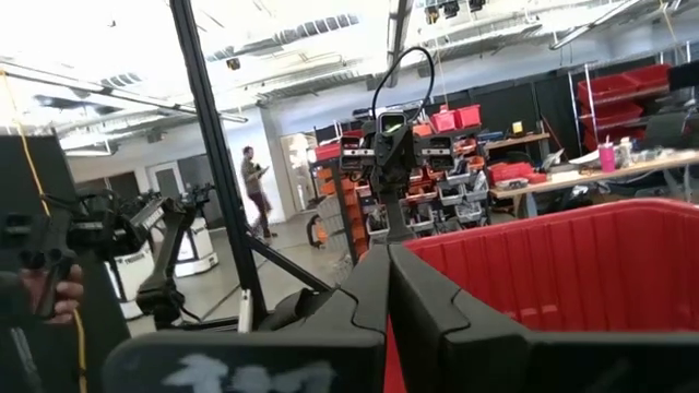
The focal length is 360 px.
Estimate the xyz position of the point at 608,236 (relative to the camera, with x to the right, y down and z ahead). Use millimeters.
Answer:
(361, 52, 489)

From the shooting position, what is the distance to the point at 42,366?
7.044 ft

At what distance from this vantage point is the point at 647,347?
3.4cm

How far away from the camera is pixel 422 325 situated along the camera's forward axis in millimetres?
69

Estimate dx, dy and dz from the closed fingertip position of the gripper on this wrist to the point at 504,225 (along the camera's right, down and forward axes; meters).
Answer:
(0.211, 0.019, 0.398)

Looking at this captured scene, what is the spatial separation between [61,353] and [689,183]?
4676 mm

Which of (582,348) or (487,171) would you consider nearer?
(582,348)

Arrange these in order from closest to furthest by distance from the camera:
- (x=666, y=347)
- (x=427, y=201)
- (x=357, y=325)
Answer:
1. (x=666, y=347)
2. (x=357, y=325)
3. (x=427, y=201)

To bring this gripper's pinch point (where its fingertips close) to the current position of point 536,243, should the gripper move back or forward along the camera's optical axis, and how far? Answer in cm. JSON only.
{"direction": "forward", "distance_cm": 39.2}

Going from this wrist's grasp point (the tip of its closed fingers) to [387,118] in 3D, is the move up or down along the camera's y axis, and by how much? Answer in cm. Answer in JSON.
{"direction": "up", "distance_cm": 15.7}

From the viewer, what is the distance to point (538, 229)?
498 millimetres

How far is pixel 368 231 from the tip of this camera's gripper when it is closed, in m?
2.72

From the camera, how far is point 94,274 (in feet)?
8.23

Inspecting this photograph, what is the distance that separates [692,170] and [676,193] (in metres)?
0.29

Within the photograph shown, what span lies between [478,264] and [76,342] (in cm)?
291.2

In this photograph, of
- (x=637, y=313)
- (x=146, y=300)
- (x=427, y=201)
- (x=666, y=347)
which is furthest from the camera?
(x=427, y=201)

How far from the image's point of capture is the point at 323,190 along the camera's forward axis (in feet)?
10.75

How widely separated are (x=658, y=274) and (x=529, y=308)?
165 mm

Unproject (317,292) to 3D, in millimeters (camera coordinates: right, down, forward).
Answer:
(-82, 226, 861)

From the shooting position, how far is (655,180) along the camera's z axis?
3.03 metres

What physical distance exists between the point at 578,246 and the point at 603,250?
0.03 m

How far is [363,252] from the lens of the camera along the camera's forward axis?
309.4 cm

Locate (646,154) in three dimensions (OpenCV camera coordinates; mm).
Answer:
(2075, -316, 2450)

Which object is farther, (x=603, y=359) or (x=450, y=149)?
(x=450, y=149)

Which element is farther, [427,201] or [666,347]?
[427,201]

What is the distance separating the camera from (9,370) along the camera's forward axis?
1.99 metres

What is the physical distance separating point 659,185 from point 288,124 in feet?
14.76
